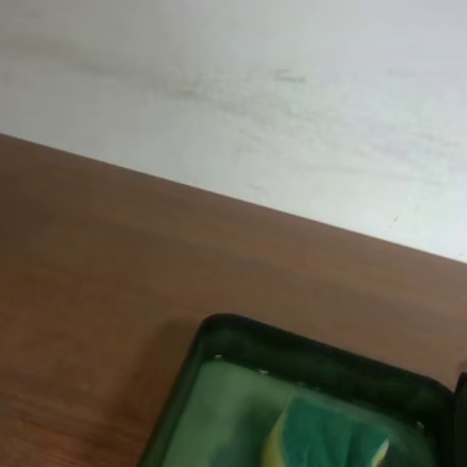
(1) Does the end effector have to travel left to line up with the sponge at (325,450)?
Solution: no
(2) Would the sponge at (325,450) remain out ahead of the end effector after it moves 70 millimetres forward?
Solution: yes
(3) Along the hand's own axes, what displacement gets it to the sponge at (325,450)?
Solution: right: 57 millimetres; down: 153 millimetres; forward: 113 millimetres
